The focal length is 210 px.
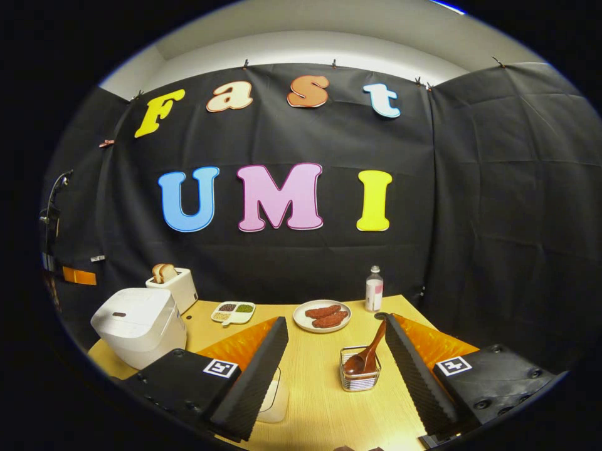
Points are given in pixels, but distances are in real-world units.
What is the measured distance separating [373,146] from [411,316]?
2.889 feet

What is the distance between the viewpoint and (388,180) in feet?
2.953

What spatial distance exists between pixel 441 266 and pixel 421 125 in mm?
951

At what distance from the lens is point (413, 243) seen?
93.7 cm

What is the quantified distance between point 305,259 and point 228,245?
0.350m

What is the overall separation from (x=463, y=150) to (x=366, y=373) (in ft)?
3.754

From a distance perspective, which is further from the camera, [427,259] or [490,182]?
[427,259]

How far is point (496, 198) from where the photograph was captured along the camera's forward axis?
55.0 centimetres

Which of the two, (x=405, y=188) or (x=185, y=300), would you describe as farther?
(x=405, y=188)

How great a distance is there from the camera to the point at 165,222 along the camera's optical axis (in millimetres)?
811

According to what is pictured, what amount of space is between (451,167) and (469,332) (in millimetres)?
978

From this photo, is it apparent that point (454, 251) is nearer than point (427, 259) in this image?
Yes

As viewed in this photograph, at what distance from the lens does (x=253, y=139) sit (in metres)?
0.820

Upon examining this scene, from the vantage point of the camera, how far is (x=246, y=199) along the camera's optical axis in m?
0.832

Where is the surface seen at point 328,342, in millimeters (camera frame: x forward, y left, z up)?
(507, -67, -396)

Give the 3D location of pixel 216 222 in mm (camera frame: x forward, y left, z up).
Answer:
(839, 374, 19)

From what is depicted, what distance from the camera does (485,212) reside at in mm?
612

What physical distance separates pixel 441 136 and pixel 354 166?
629 mm

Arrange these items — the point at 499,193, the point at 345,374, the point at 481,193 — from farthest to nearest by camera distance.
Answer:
1. the point at 481,193
2. the point at 499,193
3. the point at 345,374

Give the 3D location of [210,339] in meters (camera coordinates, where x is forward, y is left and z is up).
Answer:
(0.514, 0.319, -0.410)

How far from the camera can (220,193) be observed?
32.64 inches

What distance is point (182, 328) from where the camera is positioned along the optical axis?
0.444 m

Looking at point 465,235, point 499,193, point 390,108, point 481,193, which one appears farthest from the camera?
point 390,108
